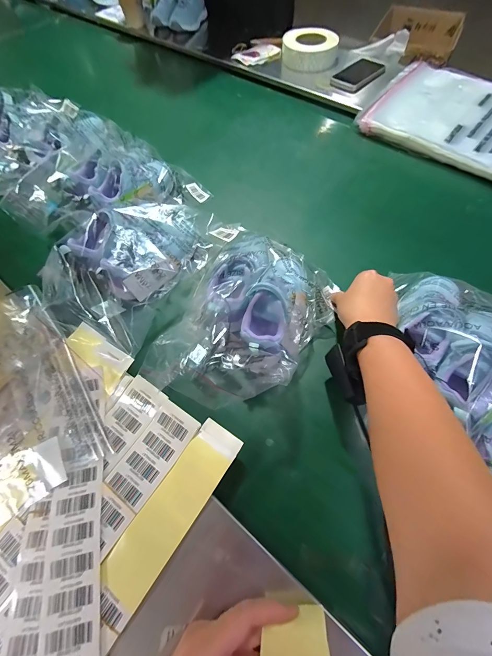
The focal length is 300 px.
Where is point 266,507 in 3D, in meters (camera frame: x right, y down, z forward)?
(0.023, 0.201, 0.333)

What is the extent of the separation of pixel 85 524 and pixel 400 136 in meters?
0.816

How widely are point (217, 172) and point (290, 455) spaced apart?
54.3 cm

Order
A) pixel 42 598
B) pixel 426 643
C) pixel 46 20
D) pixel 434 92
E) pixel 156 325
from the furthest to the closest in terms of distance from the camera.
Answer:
pixel 46 20
pixel 434 92
pixel 156 325
pixel 42 598
pixel 426 643

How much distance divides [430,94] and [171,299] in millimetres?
716

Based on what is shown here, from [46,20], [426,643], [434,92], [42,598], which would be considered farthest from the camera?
[46,20]

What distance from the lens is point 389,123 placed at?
61.8 centimetres

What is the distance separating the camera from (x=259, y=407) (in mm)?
384

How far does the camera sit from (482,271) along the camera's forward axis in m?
0.488

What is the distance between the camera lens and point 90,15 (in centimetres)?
95.1

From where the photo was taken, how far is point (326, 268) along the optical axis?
55.8cm

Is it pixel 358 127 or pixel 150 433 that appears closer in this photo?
pixel 150 433

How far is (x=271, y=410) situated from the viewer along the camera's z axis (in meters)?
0.382

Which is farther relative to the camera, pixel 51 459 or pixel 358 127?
pixel 358 127

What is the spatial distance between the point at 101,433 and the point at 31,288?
22.5 centimetres

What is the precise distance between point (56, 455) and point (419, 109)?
0.882 metres

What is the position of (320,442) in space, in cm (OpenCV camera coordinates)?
(9.0, 13.8, 36.0)

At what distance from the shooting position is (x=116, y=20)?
93.6cm

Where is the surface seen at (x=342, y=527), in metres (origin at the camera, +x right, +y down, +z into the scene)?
(0.103, 0.213, 0.318)

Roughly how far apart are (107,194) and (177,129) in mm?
288

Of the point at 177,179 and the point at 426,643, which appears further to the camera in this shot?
the point at 177,179

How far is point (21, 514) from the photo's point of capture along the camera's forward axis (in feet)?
1.003

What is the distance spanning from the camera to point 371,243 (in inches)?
21.69
